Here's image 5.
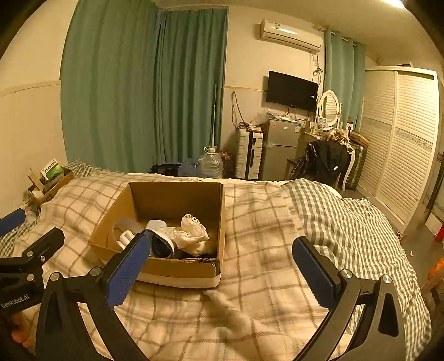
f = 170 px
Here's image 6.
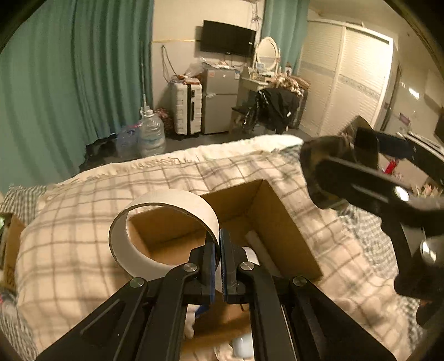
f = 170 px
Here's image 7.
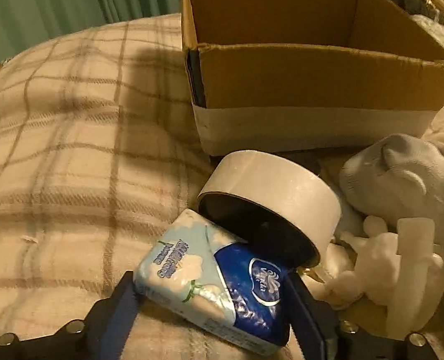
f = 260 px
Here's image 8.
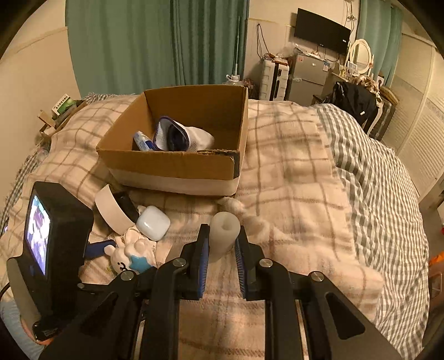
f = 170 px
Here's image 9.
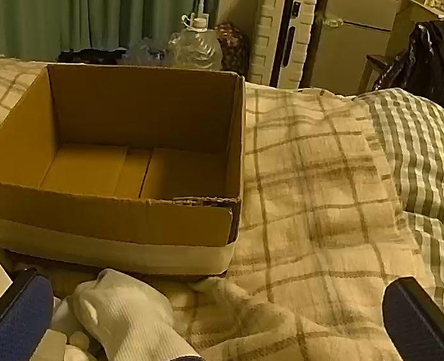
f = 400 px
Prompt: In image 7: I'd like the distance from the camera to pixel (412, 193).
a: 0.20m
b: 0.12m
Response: b

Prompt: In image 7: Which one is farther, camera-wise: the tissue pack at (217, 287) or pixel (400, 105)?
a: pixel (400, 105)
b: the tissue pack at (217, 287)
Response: a

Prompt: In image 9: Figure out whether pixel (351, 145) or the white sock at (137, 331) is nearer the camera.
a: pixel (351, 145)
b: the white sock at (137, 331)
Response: b

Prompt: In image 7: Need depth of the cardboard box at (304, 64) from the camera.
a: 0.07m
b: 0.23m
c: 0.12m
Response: c

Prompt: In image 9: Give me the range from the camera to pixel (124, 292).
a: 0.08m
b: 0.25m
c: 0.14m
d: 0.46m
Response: b

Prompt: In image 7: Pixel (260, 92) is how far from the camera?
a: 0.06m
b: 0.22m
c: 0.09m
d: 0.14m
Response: d

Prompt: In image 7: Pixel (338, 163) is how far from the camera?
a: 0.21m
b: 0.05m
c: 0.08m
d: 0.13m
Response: a

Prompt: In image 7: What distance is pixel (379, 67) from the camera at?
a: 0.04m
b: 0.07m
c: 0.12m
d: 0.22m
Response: c

